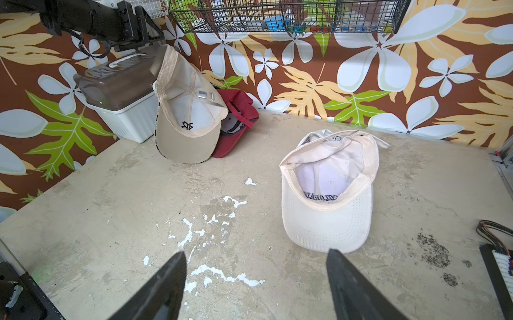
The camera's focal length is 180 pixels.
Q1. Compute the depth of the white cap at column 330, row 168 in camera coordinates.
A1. I'd say 46 cm.

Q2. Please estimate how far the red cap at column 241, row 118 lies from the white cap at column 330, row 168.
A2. About 30 cm, straight-line.

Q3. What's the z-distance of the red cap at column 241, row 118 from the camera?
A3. The red cap at column 241, row 118 sits about 58 cm away.

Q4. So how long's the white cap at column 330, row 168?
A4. 25 cm or so.

